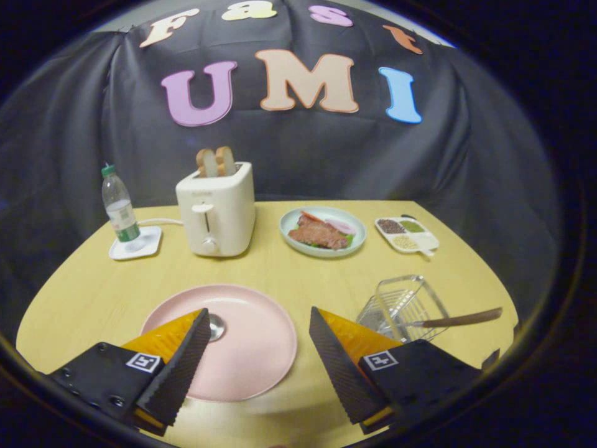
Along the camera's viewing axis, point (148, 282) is 0.298 m out.
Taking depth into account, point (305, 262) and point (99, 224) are 0.905 m apart.
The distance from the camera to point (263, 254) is 0.415 m.
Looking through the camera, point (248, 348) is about 0.215 m away.
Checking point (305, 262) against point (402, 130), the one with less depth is point (305, 262).
